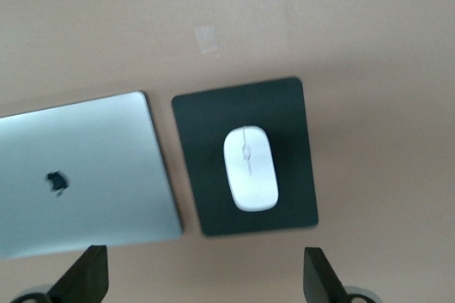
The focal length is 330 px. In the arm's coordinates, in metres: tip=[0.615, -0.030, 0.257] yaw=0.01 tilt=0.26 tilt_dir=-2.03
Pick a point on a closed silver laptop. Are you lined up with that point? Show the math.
Closed silver laptop: at (70, 177)
Going straight down, the gripper lands at: (243, 113)
Offset right in the image ≈ -0.237 m
Offset up in the image ≈ -0.090 m
Image right, in the arm's axes = (cos(yaw), sin(yaw)) = (cos(0.01), sin(0.01)) = (1.000, 0.010)
Image up, in the arm's axes = (-sin(yaw), cos(yaw)) = (-0.010, 1.000)
Move = offset right × image right + offset up × image up = -0.237 × (1.000, 0.010) + (-0.090) × (-0.010, 1.000) = (-0.236, -0.092) m
Target = tip + move = (0.615, -0.030) + (-0.236, -0.092) = (0.379, -0.122) m
Distance to move = √((-0.236)² + (-0.092)²) = 0.253 m
Lined up (within 0.02 m)? 0.253 ≥ 0.02, so no
